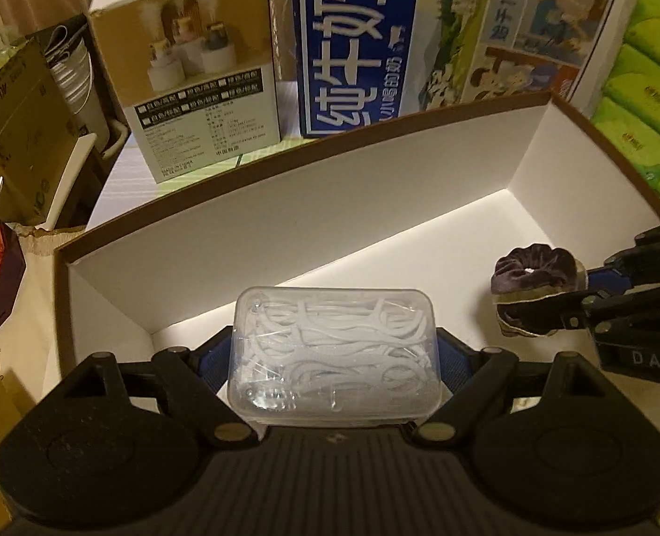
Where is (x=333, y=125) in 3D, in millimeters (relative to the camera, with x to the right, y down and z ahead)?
(3, -136, 314)

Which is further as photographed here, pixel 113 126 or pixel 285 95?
pixel 113 126

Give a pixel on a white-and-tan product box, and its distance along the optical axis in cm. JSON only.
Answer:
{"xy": [187, 67], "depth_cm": 21.7}

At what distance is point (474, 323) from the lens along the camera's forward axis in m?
0.236

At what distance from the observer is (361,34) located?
22.8 centimetres

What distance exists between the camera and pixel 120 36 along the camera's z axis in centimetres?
16.9

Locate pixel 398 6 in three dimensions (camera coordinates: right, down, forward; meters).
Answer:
(0.051, -0.195, 0.203)

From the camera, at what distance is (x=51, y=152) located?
71.7cm

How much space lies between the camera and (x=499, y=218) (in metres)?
0.280

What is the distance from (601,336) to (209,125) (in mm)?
309

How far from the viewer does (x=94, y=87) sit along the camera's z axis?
0.920m

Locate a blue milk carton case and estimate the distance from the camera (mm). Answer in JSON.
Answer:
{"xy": [435, 34], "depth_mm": 224}

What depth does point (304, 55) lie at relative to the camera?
244 millimetres

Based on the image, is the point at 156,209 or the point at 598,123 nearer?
the point at 156,209

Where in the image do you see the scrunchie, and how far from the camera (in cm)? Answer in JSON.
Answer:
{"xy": [533, 273], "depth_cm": 15.8}

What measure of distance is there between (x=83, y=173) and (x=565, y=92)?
1.167 m

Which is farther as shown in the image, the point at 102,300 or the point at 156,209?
the point at 102,300

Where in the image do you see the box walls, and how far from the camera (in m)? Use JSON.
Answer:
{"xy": [342, 198], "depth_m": 0.201}

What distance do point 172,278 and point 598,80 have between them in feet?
1.548

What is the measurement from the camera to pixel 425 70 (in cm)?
25.6

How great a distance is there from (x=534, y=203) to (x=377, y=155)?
7.15 inches
